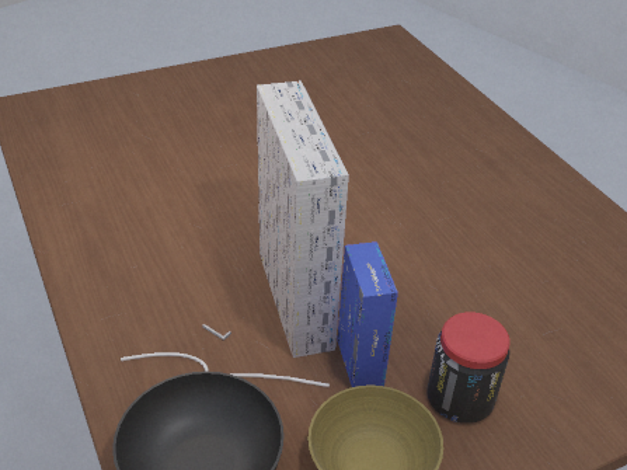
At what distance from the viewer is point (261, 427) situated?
0.879 meters

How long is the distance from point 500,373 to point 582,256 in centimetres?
37.1

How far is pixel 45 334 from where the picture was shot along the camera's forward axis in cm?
208.0

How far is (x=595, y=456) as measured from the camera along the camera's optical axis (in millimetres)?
887

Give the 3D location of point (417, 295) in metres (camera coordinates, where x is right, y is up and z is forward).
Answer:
(0.146, -0.085, 1.082)

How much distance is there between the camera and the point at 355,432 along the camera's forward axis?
2.938 ft

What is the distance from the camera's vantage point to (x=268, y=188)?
980mm

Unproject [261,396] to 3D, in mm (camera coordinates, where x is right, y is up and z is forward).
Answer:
(-59, -184, 880)

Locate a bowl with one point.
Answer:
(198, 445)

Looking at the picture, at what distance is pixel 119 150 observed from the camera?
1.327 metres

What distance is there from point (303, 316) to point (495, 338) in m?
0.230

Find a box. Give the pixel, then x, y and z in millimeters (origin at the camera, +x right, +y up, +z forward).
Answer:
(366, 314), at (60, -89, 861)

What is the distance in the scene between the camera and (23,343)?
6.741 feet

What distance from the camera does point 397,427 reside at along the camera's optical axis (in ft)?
2.933

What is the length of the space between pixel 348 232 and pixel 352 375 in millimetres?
299

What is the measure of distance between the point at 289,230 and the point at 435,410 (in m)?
0.279

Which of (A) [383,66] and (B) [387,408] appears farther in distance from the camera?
(A) [383,66]
